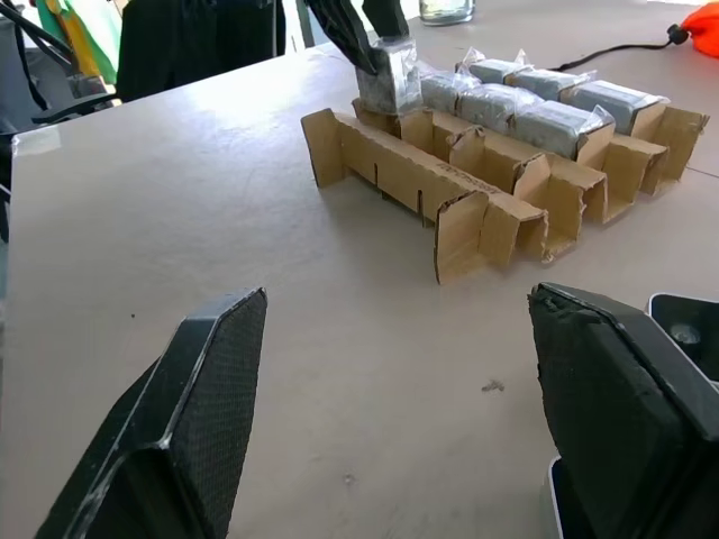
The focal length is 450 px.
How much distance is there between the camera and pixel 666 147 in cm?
23.1

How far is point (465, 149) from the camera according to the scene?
251 mm

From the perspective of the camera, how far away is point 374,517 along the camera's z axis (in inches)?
5.60

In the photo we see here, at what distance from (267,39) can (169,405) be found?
1.119 m

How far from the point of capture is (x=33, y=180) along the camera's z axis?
0.404 meters

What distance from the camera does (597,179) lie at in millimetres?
218

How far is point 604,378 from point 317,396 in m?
0.129

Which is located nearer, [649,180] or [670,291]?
[670,291]

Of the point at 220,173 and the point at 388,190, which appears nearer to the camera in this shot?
the point at 388,190

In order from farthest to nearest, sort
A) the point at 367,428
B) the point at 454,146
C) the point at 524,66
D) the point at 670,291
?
the point at 524,66
the point at 454,146
the point at 670,291
the point at 367,428

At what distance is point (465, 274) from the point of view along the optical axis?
0.229 m

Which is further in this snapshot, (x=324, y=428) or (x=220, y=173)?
(x=220, y=173)

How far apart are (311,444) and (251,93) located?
45.1 cm

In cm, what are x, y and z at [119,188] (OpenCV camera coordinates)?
(-19.5, -6.4, 36.5)

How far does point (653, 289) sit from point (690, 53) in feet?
1.106

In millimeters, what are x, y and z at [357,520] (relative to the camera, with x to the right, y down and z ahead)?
(1, 82, 142)

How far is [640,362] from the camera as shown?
6.5 centimetres

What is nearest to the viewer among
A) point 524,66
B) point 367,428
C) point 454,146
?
point 367,428

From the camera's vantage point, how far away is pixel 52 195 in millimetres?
371

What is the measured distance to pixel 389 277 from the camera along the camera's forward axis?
23.5 cm

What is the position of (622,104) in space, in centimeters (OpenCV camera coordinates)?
(14.8, -8.9, 24.5)

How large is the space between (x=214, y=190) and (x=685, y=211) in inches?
12.07

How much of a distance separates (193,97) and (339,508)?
1.710ft
